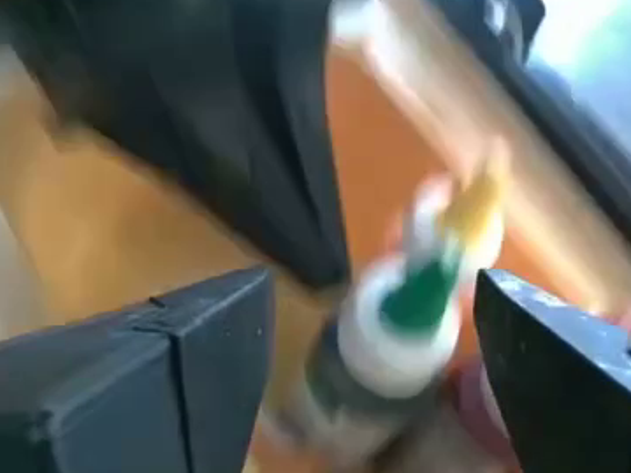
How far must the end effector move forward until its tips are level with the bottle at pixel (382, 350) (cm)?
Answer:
1.9 cm from the fingertips.
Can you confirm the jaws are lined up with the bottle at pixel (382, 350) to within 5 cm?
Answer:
yes
